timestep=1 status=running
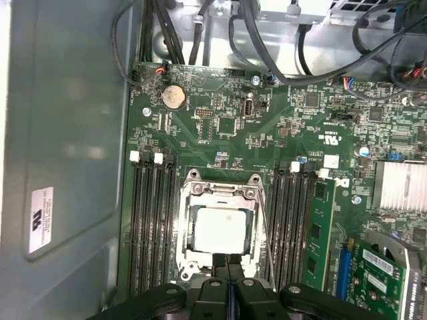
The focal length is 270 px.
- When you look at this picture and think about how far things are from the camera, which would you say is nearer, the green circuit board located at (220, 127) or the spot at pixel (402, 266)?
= spot at pixel (402, 266)
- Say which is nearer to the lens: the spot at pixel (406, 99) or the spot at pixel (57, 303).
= spot at pixel (57, 303)
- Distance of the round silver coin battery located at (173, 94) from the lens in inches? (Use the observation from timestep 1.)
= 9.0
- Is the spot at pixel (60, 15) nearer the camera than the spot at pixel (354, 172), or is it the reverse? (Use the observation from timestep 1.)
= spot at pixel (60, 15)
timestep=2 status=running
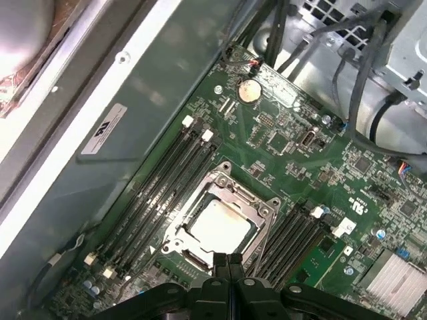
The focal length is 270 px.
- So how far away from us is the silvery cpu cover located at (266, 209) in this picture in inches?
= 9.2
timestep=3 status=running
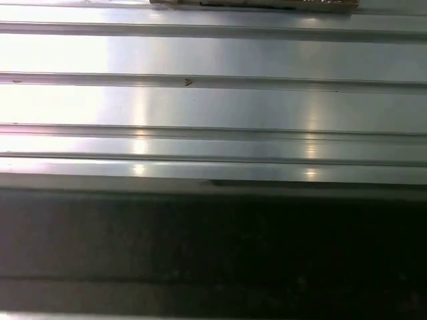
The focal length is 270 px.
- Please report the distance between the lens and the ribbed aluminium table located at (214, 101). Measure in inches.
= 8.2
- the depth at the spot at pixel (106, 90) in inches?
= 8.1
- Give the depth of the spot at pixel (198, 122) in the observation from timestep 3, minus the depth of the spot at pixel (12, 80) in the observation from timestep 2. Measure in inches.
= -1.9
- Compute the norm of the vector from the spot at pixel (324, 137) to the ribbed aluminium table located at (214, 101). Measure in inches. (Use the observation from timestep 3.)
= 3.6
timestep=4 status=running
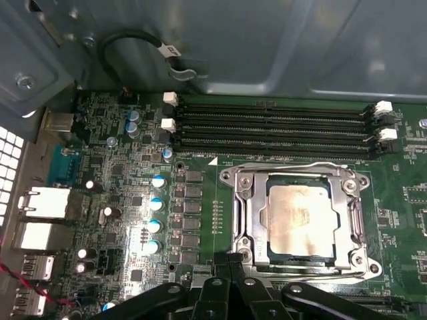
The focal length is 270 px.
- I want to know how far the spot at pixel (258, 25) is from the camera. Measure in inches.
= 5.5
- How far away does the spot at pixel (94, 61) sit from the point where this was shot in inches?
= 6.5
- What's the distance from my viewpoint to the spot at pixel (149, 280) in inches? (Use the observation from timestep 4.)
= 6.3
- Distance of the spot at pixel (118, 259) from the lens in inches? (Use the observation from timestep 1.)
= 9.6
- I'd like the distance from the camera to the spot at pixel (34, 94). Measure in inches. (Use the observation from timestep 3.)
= 8.1
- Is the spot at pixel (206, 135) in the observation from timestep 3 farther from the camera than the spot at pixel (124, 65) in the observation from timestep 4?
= Yes
